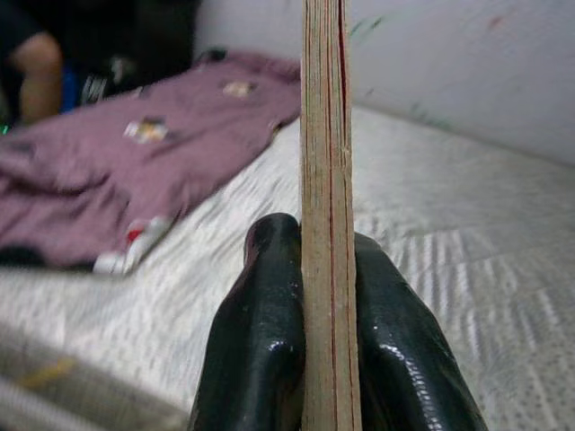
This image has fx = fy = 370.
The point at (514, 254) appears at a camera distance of 748 mm.
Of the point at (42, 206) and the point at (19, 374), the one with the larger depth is the point at (42, 206).
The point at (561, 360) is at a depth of 529 mm.
